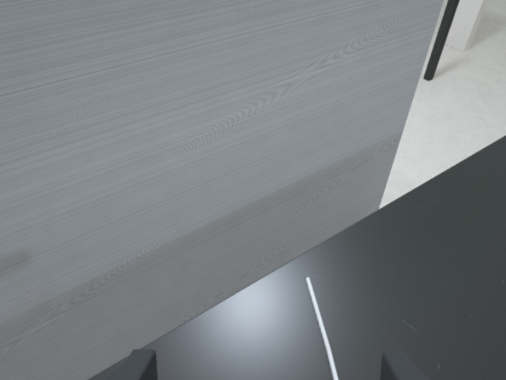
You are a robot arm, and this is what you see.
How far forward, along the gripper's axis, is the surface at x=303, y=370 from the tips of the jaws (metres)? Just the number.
0.185
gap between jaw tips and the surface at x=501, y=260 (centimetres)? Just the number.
38.4
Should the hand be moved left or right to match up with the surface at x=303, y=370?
right
